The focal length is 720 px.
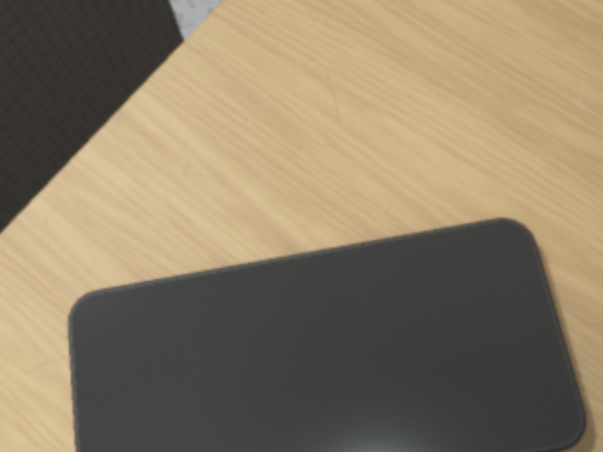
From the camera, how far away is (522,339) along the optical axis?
0.224m

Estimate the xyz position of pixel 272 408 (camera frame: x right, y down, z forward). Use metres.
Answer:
(-0.009, 0.057, 0.221)

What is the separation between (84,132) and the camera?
79.9 centimetres

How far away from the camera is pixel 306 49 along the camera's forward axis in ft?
0.910

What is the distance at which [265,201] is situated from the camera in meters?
0.256

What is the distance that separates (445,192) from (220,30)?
0.108 m

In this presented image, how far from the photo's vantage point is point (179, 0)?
1.157m

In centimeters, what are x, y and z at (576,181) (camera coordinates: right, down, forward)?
(9.3, -1.5, 25.1)

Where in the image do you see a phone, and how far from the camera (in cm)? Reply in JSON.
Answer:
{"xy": [319, 372], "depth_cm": 22.4}

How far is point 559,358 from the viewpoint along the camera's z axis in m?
0.221

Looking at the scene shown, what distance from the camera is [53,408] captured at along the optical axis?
234 millimetres

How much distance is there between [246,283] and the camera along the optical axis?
23.6 centimetres
